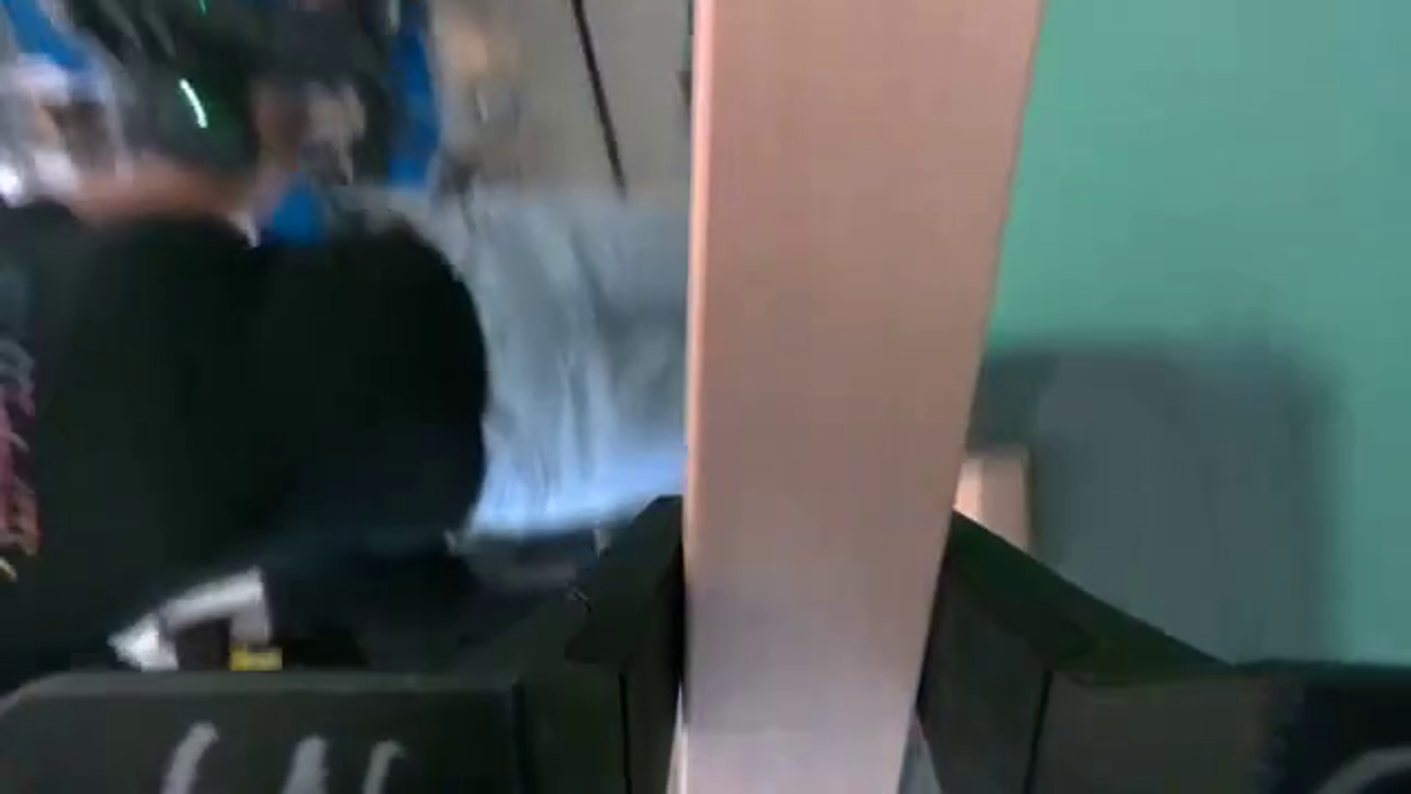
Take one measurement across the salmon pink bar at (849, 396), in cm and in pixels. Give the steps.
Physical span: about 2.8 cm
Endpoints: (688, 392), (970, 399)
Span in pixels = sqrt((970 - 688)^2 + (399 - 392)^2) = 282 px
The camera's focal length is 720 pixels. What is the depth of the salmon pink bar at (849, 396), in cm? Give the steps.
Depth = focal length * physical span / span in pixels = 720 * 2.8 / 282 = 7.1 cm
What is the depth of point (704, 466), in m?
0.075
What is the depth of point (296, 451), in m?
0.498
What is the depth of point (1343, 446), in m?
0.195
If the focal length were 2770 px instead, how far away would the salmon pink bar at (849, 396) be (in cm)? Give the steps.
Depth = focal length * physical span / span in pixels = 2770 * 2.8 / 282 = 27.5 cm
